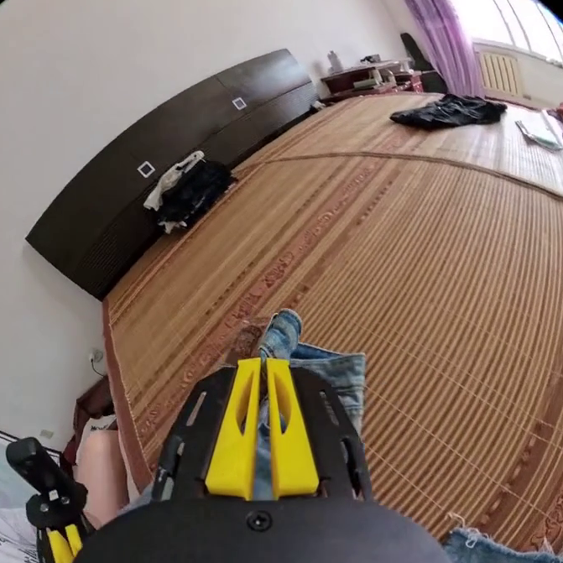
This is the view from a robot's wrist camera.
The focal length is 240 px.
the surface at (161, 251)–the surface at (350, 349) distance - 108 centimetres
larger camera distance the surface at (161, 251) or the surface at (450, 282) - The surface at (161, 251)
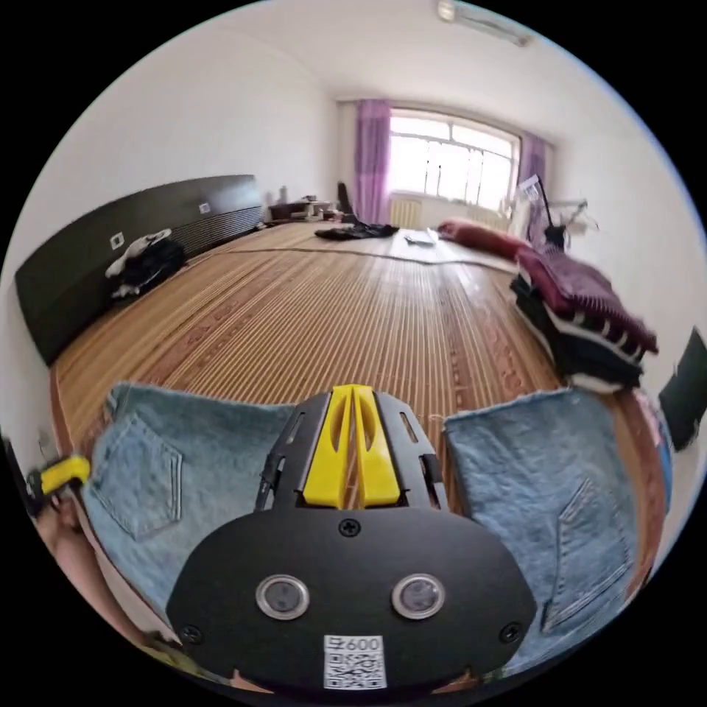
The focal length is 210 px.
the surface at (455, 202)–the surface at (227, 317) distance - 504 centimetres
larger camera distance the surface at (466, 233) or the surface at (384, 338) - The surface at (466, 233)
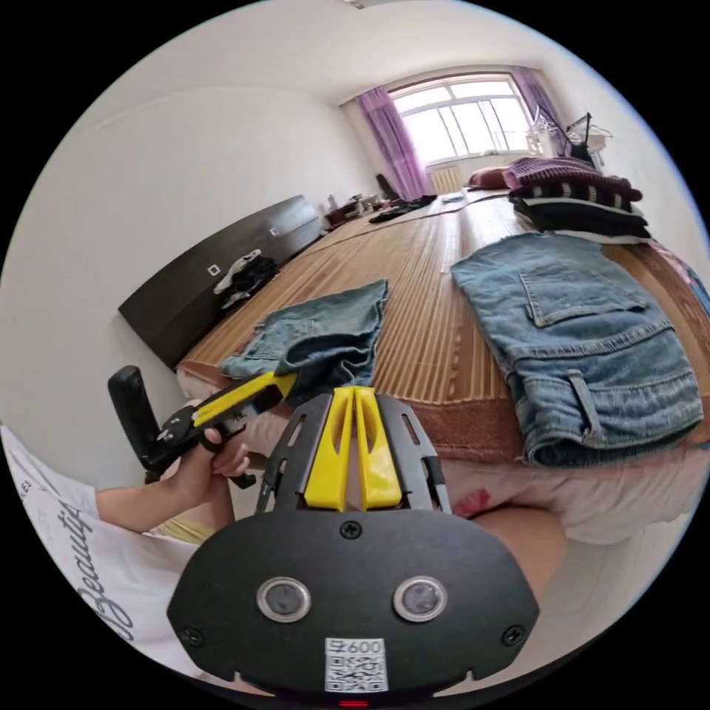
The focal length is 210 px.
the surface at (492, 414)–the surface at (452, 188) distance - 519 centimetres
larger camera distance the surface at (396, 364) or the surface at (329, 203) - The surface at (329, 203)
